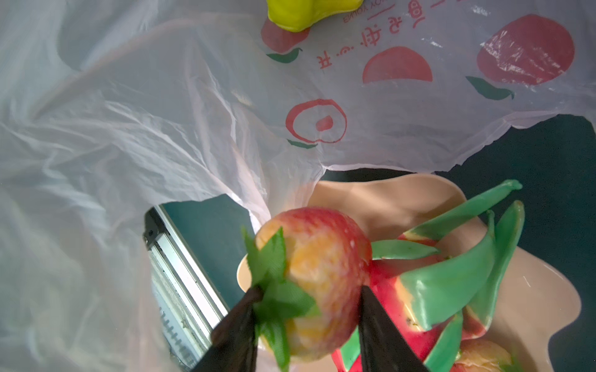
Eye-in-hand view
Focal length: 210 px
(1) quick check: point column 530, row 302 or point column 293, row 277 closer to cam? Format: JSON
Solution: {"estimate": "point column 293, row 277"}
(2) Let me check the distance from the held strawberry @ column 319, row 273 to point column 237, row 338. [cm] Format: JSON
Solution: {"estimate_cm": 3.3}
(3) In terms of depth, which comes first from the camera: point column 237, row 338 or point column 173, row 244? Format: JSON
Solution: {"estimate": "point column 237, row 338"}
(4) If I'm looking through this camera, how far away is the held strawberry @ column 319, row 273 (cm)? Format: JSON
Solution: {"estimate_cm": 7.9}
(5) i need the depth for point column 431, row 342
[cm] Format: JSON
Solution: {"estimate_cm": 12.7}
